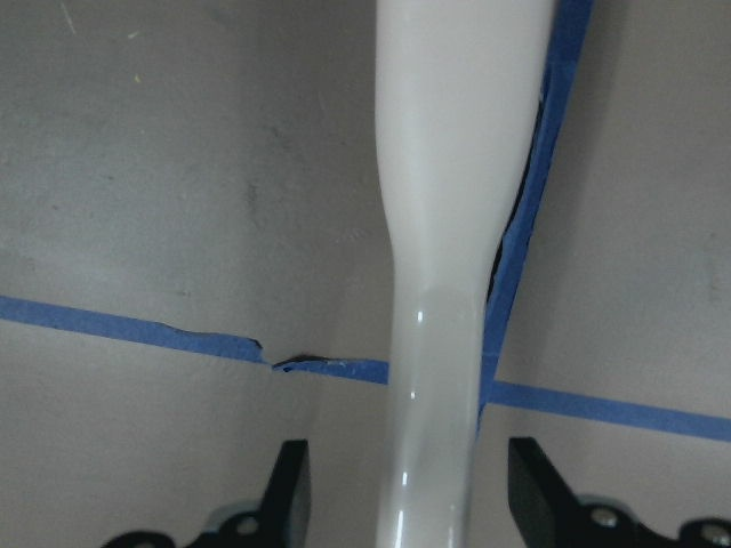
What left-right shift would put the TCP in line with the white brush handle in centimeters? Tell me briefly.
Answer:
It's 0.8 centimeters to the right.
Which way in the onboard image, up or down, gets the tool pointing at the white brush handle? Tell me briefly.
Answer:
Should be up.
